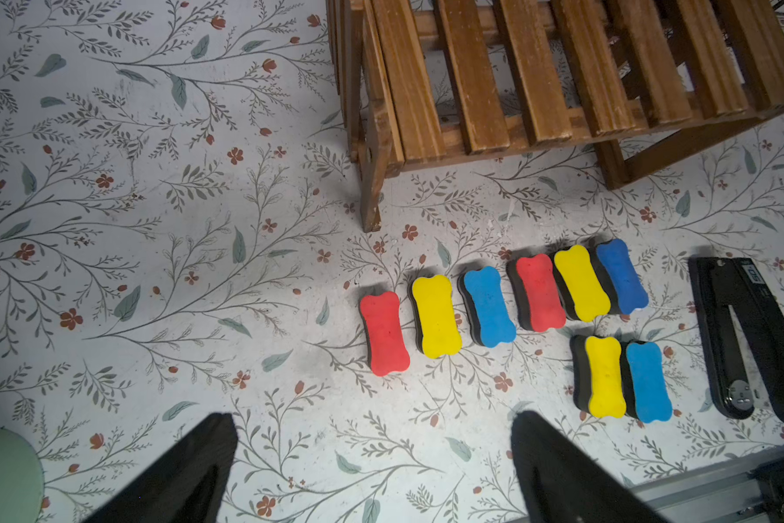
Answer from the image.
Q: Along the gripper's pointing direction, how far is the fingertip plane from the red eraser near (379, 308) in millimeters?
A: 163 millimeters
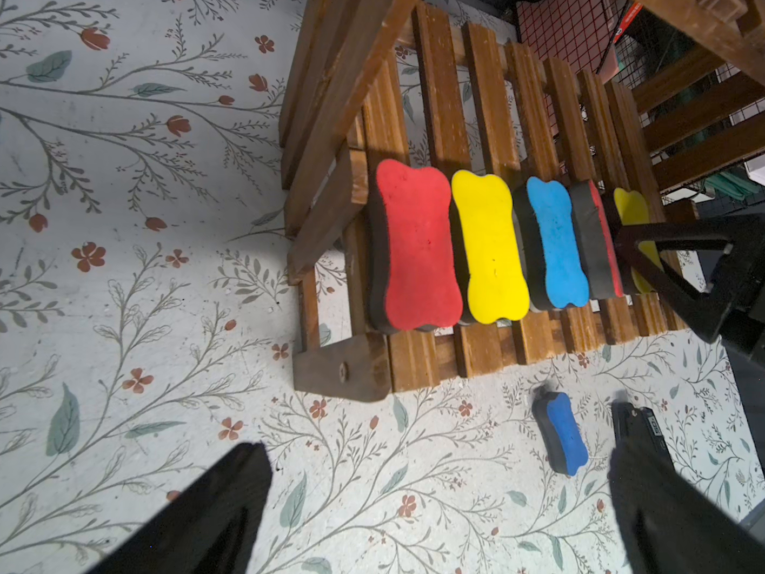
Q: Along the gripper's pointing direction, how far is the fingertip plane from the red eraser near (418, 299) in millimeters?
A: 62 millimeters
